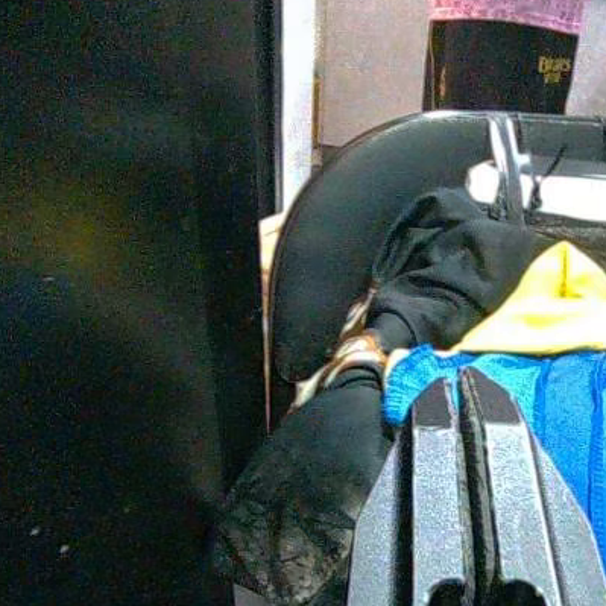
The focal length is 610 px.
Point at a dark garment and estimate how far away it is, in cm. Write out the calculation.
Position in the image: (485, 66)
Opposite edges: (428, 64), (572, 68)
Apparent size = √((572 − 428)² + (68 − 64)²) = 144 px
Real size ≈ 26.2 cm
Distance from the camera = focal length × real size / apparent size = 610 × 26.2 / 144 = 111.0 cm
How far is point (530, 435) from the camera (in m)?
0.086
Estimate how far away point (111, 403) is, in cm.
22.1
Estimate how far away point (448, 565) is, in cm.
7.0
